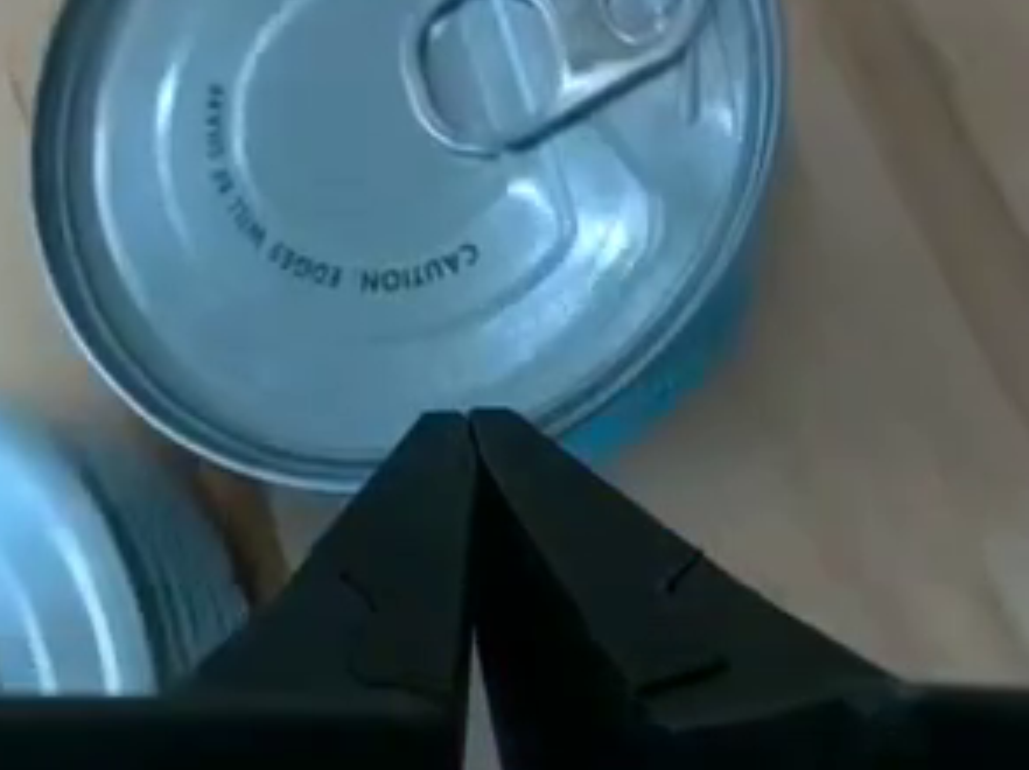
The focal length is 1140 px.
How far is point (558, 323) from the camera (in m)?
0.12
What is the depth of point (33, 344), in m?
0.16
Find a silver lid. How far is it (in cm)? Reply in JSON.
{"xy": [404, 124], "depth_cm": 12.4}
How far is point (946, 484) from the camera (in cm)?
12.0
